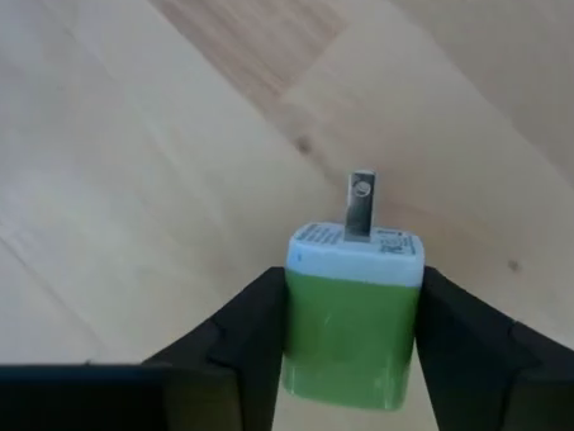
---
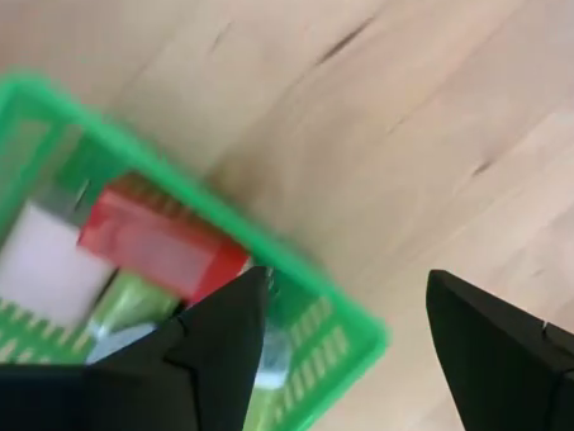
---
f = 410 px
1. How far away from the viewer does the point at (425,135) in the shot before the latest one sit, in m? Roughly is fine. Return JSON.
{"result_m": 0.11}
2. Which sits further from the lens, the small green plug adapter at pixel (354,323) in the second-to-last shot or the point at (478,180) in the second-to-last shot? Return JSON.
{"result": "point at (478,180) in the second-to-last shot"}
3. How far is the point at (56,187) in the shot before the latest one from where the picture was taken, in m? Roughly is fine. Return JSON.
{"result_m": 0.14}
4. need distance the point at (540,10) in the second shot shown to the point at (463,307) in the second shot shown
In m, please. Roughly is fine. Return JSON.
{"result_m": 0.16}
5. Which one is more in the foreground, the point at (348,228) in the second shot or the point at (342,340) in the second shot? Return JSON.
{"result": "point at (342,340) in the second shot"}
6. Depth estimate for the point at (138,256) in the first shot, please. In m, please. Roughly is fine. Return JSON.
{"result_m": 0.14}
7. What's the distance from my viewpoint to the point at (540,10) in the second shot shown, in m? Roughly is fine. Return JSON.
{"result_m": 0.17}
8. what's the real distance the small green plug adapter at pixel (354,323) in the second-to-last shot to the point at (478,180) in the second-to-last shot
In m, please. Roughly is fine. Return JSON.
{"result_m": 0.06}
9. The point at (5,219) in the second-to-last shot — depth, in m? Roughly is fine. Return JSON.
{"result_m": 0.14}
